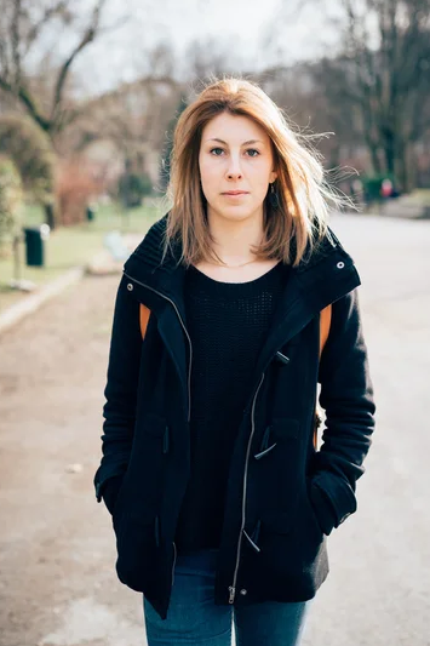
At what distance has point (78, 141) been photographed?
41552 mm

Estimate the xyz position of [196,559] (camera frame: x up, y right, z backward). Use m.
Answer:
(-0.59, -0.05, -2.05)

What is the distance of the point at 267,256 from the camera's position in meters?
2.12

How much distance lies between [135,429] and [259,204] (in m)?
0.67

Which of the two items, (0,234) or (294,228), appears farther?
(0,234)

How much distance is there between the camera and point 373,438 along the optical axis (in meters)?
5.89

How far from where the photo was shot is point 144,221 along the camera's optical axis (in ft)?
111

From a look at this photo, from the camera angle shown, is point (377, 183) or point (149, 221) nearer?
point (149, 221)

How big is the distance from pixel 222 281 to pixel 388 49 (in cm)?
4264

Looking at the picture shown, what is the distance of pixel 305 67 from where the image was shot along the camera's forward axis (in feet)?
142

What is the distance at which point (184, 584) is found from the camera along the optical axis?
2026 mm

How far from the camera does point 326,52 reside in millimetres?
41488

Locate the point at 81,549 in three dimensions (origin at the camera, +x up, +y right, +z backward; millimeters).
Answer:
(-1150, -677, -4161)

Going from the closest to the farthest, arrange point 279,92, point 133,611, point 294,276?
point 294,276
point 133,611
point 279,92

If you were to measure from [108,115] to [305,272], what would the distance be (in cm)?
3728

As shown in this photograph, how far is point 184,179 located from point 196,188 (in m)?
0.05

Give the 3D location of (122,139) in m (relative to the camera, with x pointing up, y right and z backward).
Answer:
(9.08, -4.57, -40.31)

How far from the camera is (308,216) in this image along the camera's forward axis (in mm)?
2221

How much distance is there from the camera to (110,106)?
3661 centimetres

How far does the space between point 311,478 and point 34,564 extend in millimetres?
2401

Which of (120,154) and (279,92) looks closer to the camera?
(120,154)

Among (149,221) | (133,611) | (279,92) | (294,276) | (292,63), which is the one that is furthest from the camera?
(279,92)

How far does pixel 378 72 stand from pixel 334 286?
1905 inches
